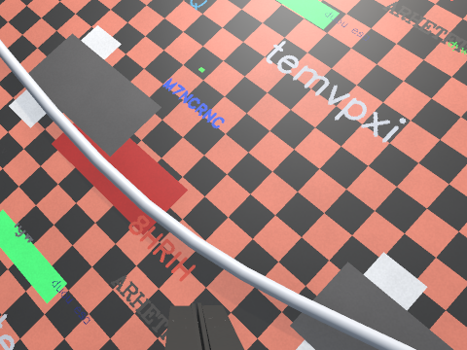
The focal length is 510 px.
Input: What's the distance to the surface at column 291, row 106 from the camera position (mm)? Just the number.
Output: 205
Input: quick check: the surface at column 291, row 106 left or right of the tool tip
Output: right
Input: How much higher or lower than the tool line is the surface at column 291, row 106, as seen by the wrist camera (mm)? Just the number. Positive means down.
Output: -53
